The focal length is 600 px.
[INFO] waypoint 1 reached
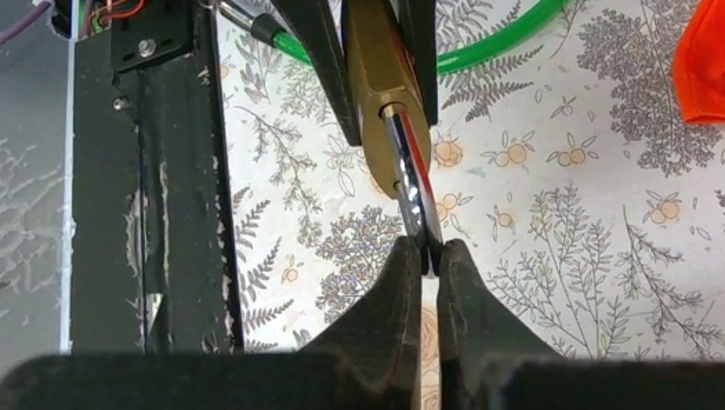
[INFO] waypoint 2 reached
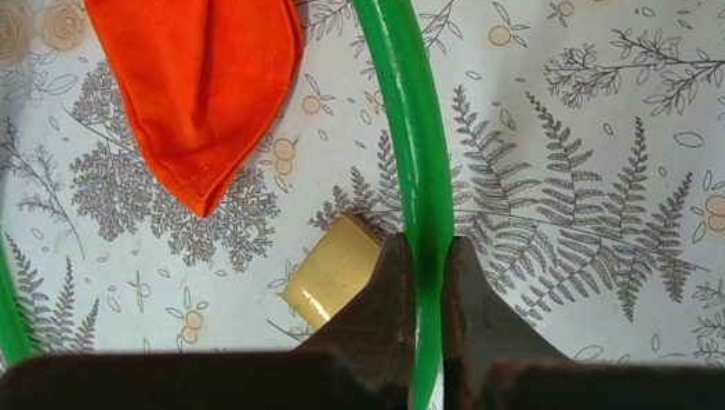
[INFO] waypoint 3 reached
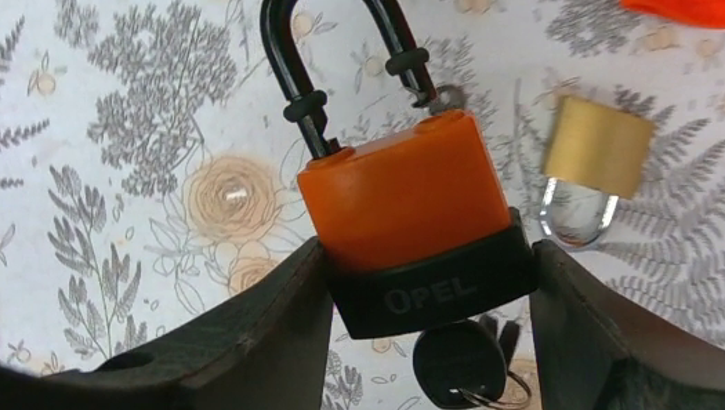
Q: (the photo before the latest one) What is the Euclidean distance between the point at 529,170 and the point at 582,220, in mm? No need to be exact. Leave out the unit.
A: 28
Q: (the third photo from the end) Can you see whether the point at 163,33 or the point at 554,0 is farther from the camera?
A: point at 163,33
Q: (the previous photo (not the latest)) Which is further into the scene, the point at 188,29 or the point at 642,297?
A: point at 188,29
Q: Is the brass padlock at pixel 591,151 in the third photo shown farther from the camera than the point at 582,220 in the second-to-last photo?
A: yep
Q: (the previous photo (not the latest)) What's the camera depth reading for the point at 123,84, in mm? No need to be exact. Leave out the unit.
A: 292
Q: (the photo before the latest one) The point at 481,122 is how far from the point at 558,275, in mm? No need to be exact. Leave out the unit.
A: 69
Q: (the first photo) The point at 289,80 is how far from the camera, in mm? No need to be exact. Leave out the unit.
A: 440
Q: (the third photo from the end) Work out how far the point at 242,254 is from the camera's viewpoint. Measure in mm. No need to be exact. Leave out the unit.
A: 409
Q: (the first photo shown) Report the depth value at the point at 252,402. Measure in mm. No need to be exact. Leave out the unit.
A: 35
